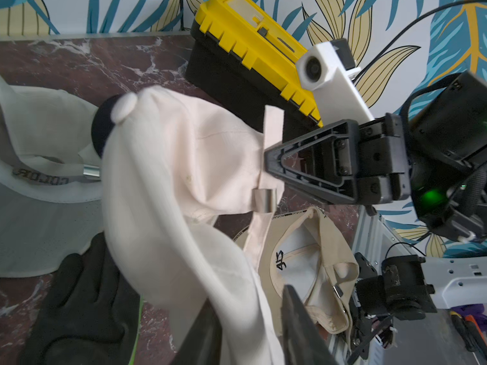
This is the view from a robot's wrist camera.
the buckle left-right offset relative to the gripper (inches; count right as positive)	+0.4
fingertip advance needed to reach the buckle (inches)	2.5
